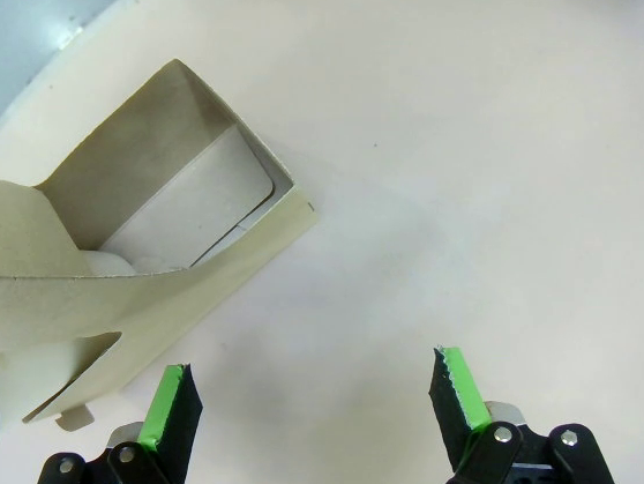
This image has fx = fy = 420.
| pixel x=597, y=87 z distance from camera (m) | 0.24 |
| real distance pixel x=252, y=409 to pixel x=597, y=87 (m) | 0.32 |
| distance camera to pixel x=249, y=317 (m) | 0.25 |
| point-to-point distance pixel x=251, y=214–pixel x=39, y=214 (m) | 0.13 |
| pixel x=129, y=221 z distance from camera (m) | 0.26 |
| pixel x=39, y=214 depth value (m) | 0.16 |
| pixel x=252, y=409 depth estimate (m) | 0.24 |
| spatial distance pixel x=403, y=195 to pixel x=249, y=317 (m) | 0.12 |
